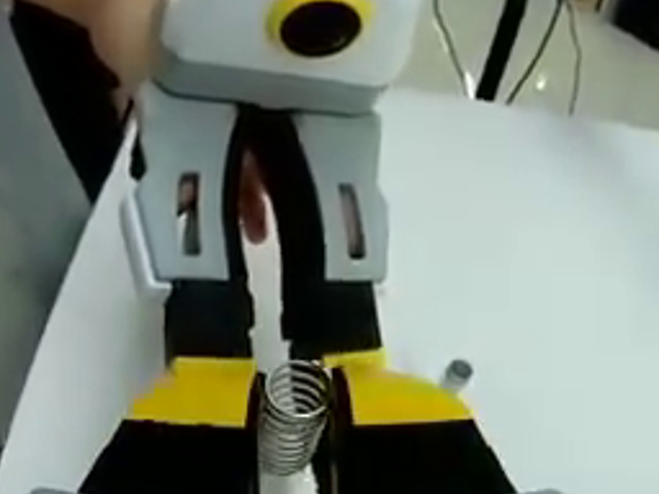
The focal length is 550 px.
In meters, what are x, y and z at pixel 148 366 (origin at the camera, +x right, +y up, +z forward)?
(-0.090, -0.064, 0.264)

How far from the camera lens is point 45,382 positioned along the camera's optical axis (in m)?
0.240

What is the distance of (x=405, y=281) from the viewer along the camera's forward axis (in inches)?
13.78

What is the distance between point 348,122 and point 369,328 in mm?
70

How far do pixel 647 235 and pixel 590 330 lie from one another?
16.4 cm

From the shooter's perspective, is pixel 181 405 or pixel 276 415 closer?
pixel 181 405

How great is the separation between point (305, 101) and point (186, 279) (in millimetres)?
67

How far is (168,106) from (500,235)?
1.015ft

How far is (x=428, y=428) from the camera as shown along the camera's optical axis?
8.8cm

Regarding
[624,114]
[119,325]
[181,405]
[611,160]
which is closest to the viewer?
[181,405]

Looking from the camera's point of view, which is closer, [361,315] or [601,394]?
[361,315]

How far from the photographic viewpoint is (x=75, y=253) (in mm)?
326

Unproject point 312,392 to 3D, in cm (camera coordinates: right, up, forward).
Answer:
(-0.3, -3.4, 12.6)

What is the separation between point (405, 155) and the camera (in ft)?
1.524

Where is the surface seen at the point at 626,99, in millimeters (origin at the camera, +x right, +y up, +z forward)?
(1822, 799, 2874)

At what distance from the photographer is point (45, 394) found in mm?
234

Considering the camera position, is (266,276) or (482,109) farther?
(482,109)

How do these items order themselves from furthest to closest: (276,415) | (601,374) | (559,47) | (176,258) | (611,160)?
1. (559,47)
2. (611,160)
3. (601,374)
4. (176,258)
5. (276,415)

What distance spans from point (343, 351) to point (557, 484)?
0.586 feet

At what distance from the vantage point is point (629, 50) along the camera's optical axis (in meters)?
3.748

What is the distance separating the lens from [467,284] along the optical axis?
35.9 centimetres

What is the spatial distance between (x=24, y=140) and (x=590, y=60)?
378.7cm

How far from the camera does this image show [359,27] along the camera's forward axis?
0.138 metres
